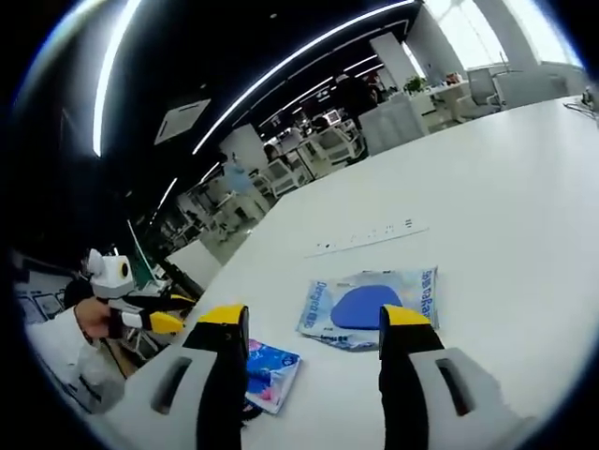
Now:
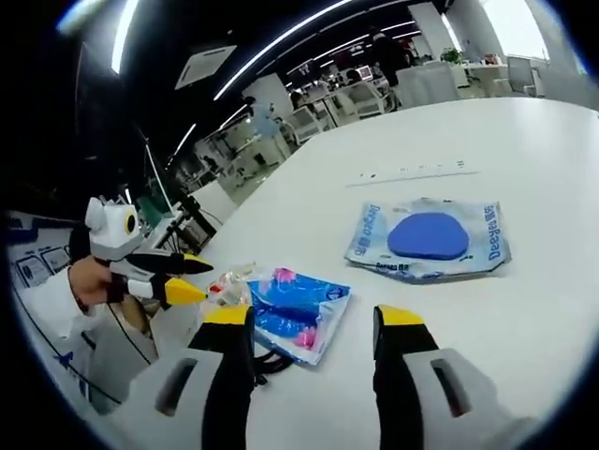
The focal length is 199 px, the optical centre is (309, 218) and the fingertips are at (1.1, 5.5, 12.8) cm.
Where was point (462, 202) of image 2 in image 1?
[402, 270]
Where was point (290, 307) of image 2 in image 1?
[254, 372]
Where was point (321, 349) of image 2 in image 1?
[278, 402]
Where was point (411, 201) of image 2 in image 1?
[353, 275]
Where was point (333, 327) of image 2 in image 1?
[287, 386]
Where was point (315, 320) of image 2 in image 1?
[270, 382]
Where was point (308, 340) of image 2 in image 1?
[268, 396]
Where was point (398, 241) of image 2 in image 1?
[339, 315]
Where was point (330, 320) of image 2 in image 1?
[283, 382]
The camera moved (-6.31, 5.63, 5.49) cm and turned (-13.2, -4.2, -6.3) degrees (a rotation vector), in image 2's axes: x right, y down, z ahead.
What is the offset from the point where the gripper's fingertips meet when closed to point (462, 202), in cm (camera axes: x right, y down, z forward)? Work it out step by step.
In image 1: (402, 270)
Lens distortion: too large to triangulate
Depth by eye ≈ 21.8 cm
Right of the camera ≈ 21.7 cm
Down from the camera ≈ -2.3 cm
From the fingertips = (right, down, depth) - fingertips = (21.7, -2.3, 21.8) - (1.1, 5.5, 12.8) = (20.6, -7.8, 9.0) cm
Would closing now pinch that exact spot? no
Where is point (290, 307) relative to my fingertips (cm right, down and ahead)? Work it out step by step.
In image 1: (254, 372)
Lens distortion: too large to triangulate
Depth by eye ≈ 21.4 cm
Right of the camera ≈ -2.2 cm
Down from the camera ≈ 10.4 cm
From the fingertips = (right, down, depth) - fingertips = (-2.2, 10.4, 21.4) - (1.1, 5.5, 12.8) = (-3.3, 4.9, 8.6) cm
Would closing now pinch that exact spot? no
